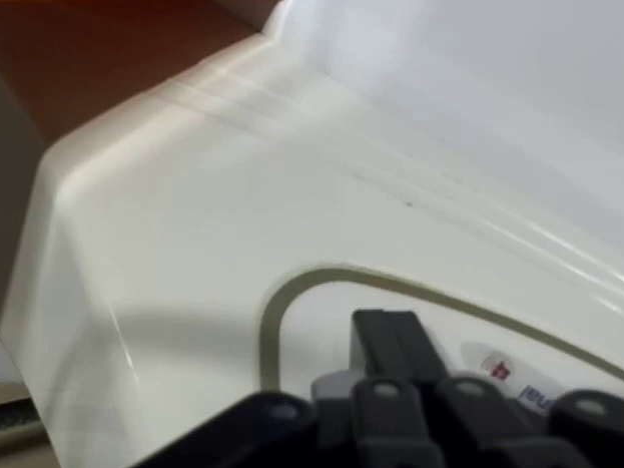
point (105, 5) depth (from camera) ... 25.4cm
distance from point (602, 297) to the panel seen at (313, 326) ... 7.8cm
